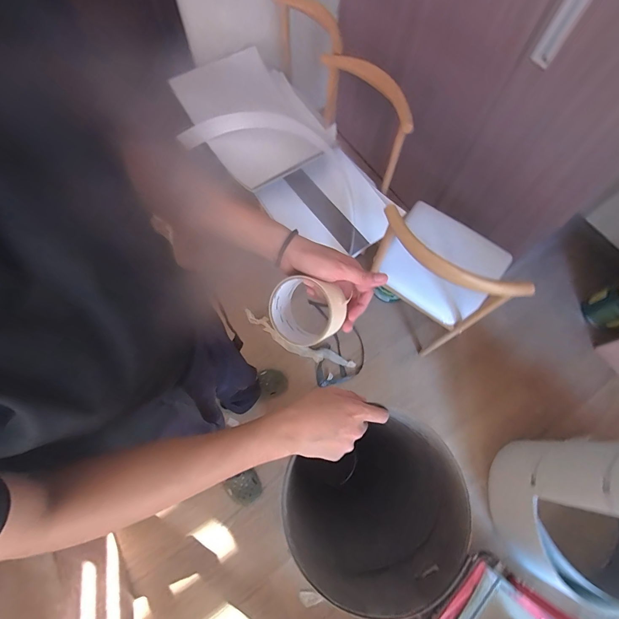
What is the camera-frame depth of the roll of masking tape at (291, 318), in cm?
41.6
